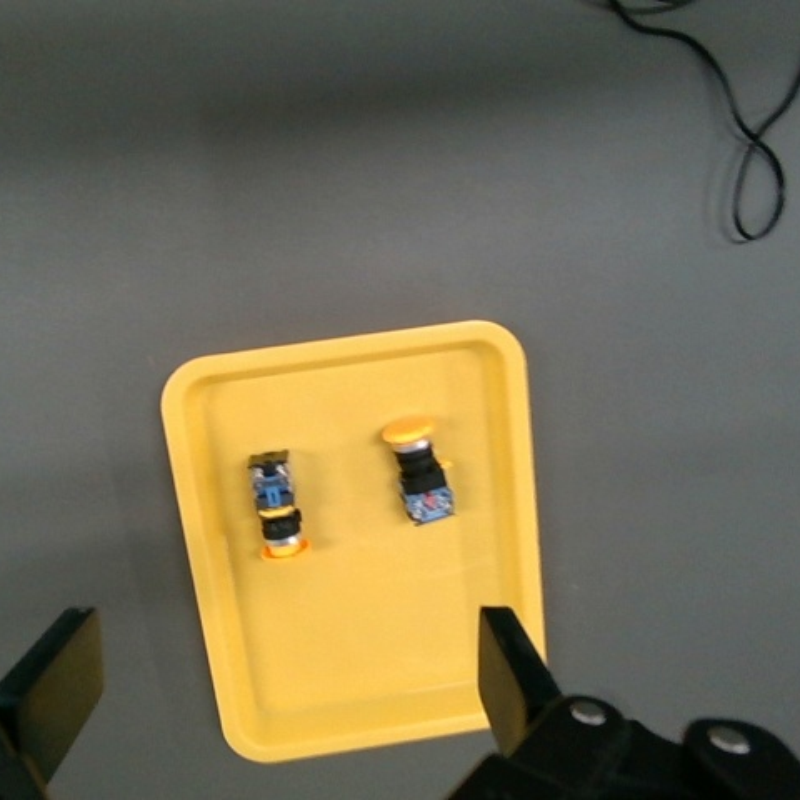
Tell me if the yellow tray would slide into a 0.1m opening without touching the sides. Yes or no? no
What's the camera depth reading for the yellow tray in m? The image puts the yellow tray at a depth of 0.537m.
